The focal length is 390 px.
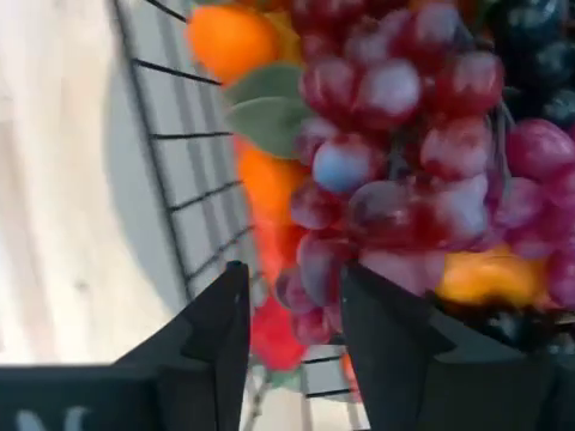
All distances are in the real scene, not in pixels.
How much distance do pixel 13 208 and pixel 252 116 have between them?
23.0cm

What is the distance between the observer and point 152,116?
0.837 ft

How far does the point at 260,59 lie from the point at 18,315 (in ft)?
0.91

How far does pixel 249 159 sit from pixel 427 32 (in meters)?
0.07

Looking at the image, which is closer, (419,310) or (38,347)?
(419,310)

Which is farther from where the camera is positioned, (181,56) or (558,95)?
(181,56)

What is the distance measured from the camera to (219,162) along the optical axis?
0.26m

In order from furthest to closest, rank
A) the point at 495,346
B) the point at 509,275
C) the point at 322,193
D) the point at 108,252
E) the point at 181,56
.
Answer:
the point at 108,252 > the point at 181,56 > the point at 509,275 > the point at 322,193 > the point at 495,346

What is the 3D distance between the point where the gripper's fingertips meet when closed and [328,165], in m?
0.04

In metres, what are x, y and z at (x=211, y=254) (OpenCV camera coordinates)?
(-0.055, 0.028, 0.273)

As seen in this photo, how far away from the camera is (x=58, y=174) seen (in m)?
0.27

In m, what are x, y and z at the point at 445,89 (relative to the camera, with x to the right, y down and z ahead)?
(0.045, -0.036, 0.115)

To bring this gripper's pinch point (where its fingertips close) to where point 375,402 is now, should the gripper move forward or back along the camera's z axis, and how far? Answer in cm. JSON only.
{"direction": "back", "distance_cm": 2.9}

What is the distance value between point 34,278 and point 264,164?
0.24 meters

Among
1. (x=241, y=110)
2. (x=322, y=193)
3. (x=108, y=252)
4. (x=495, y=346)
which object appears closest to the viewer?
(x=495, y=346)

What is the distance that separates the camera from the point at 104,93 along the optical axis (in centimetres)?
25.4

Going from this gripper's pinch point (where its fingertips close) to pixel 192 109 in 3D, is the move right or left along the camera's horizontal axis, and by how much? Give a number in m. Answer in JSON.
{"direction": "left", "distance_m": 0.065}

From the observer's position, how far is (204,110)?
0.839 feet

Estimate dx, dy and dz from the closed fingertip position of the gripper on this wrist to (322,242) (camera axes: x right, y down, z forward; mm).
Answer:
(10, -10, 8)

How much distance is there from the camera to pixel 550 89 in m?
0.15

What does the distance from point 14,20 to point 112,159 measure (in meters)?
0.11

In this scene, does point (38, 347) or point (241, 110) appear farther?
point (38, 347)

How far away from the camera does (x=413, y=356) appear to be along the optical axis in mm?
65

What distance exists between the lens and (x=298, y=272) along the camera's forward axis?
0.12m

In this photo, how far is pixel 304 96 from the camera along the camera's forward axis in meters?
0.13

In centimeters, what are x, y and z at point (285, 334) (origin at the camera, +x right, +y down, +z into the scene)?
(-0.1, 5.7, 18.7)

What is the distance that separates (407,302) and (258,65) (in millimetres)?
125
